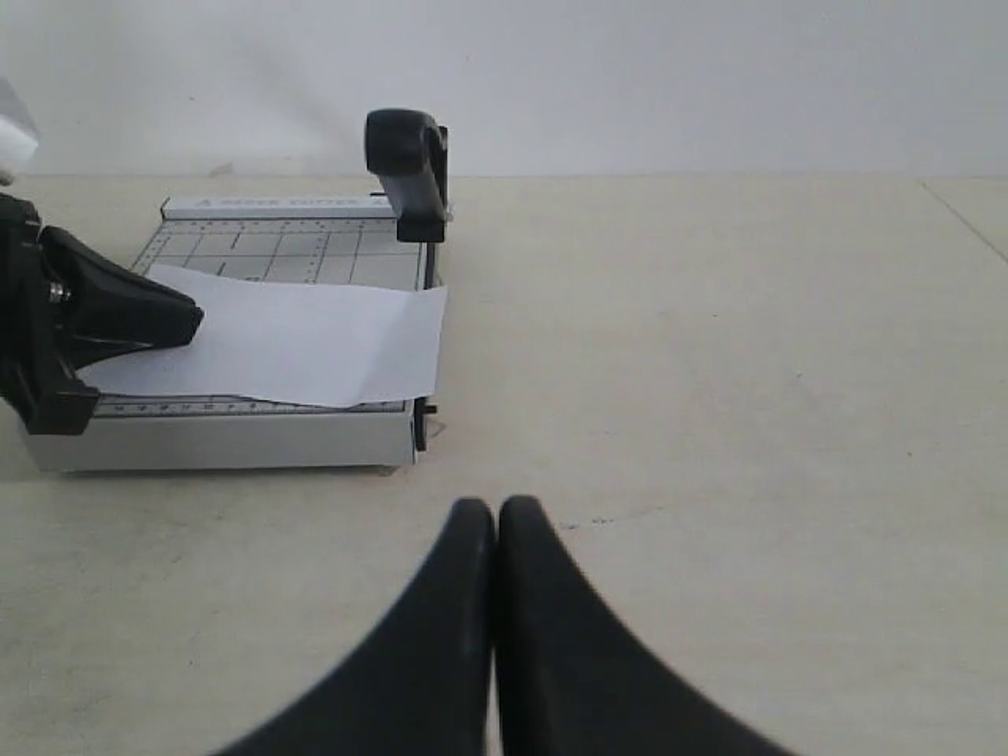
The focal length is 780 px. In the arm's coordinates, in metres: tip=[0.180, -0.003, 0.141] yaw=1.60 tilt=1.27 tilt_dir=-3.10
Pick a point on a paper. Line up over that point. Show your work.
Paper: pixel (317, 345)
Going straight down, the gripper lands: below the picture
Gap right in the picture ≈ -0.093 m
Gap up in the picture ≈ 0.244 m
Picture right, in the arm's axes = (cos(yaw), sin(yaw)) = (cos(1.60), sin(1.60)) = (-0.029, 1.000)
Picture up, in the arm's axes = (-sin(yaw), cos(yaw)) = (-1.000, -0.029)
Move = gap right × picture right + gap up × picture up = -0.093 × (-0.029, 1.000) + 0.244 × (-1.000, -0.029) = (-0.241, -0.100) m
Goal = tip + move = (0.180, -0.003) + (-0.241, -0.100) = (-0.061, -0.103) m
Distance to move = √((-0.241)² + (-0.100)²) = 0.261 m
Lined up before the move (within 0.02 m)? 0.261 ≥ 0.02, so no
